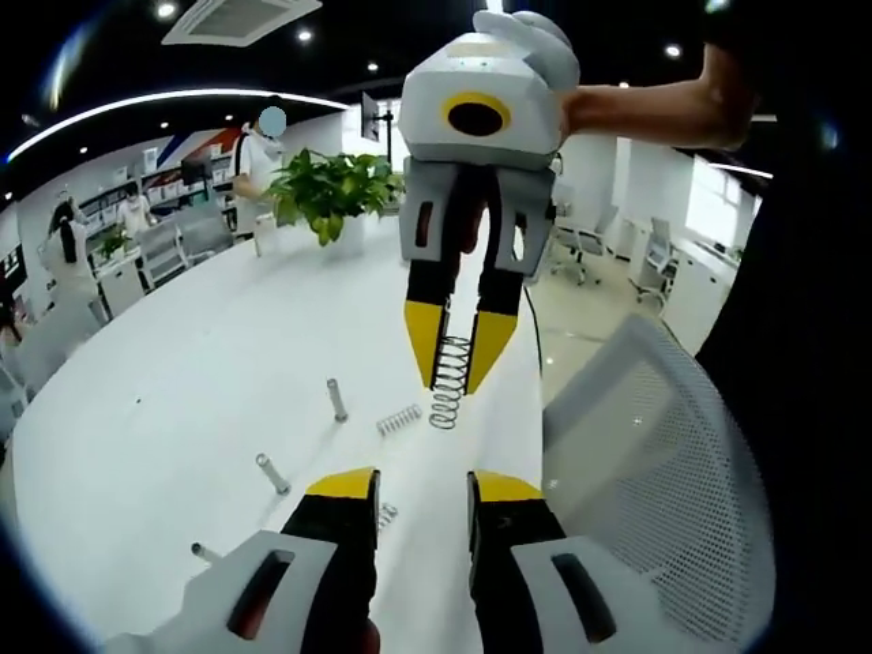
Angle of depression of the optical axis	32 deg
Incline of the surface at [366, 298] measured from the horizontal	0 deg
